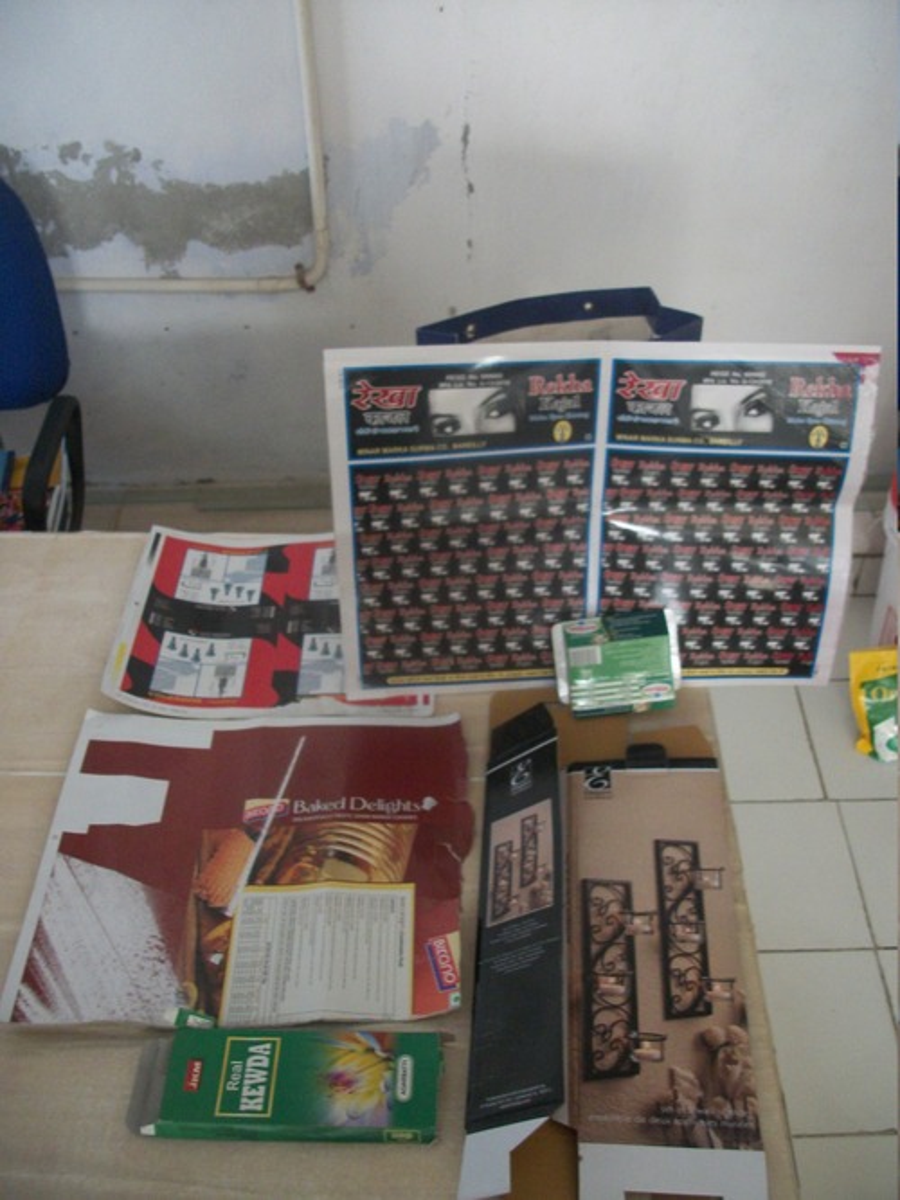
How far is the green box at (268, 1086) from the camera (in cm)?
87.1
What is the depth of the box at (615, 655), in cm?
116.1
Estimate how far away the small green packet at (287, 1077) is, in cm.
87.1
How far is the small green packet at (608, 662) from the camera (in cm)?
116.1
